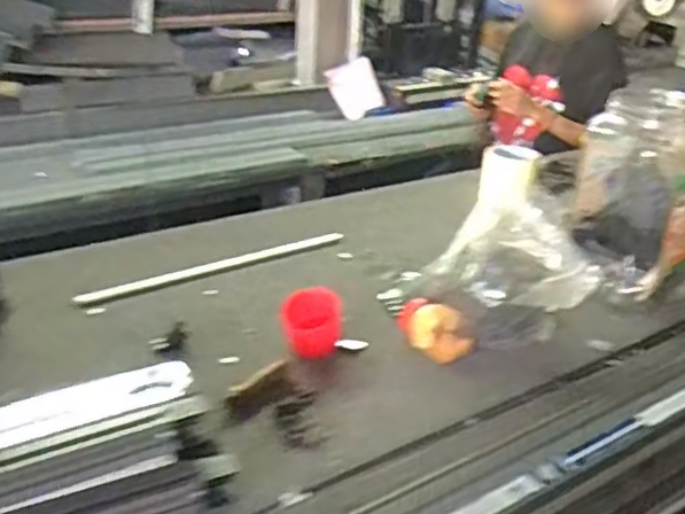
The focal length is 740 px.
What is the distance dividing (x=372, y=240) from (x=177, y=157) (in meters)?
0.837

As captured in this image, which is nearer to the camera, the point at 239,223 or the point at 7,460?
the point at 7,460

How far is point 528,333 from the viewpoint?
3.093 feet

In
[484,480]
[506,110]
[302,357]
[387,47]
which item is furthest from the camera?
[387,47]

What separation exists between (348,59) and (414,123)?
1.076ft

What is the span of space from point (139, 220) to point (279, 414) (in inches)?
39.38

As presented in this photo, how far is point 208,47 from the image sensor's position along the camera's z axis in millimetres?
2141

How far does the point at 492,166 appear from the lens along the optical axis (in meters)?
1.309

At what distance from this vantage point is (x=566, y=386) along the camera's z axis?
823mm

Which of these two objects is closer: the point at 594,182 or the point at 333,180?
the point at 594,182

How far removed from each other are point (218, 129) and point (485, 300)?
1.440m

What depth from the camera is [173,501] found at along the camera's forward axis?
646 millimetres

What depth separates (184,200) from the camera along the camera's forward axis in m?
1.789

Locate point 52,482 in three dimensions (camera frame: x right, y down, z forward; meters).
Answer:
(-0.239, 0.185, 0.618)

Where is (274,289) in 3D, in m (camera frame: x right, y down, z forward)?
(-0.094, 0.046, 1.037)

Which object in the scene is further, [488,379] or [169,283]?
[169,283]

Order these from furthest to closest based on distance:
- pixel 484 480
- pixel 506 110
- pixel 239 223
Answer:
1. pixel 506 110
2. pixel 239 223
3. pixel 484 480

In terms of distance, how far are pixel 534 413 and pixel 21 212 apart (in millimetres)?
1017

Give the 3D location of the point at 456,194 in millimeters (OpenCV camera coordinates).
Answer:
(208, -115, 1350)

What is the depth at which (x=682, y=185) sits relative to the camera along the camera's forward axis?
943 mm

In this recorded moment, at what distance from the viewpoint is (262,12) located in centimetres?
215.1

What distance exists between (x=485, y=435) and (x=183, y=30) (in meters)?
1.670

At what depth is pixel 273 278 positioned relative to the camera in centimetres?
106.8
